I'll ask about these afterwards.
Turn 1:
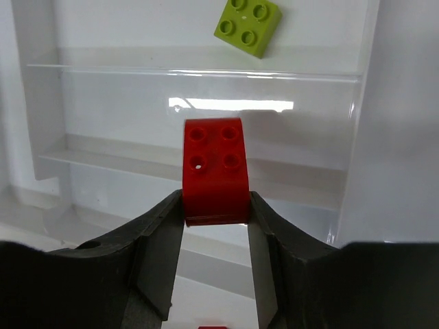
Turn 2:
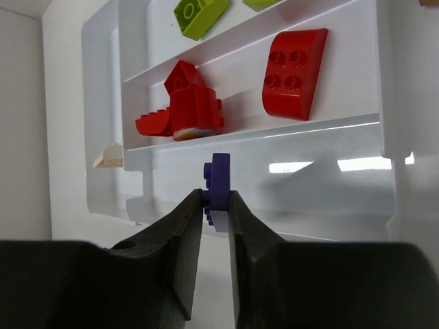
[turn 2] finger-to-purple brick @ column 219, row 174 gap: 15 mm
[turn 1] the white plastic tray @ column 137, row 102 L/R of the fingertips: left
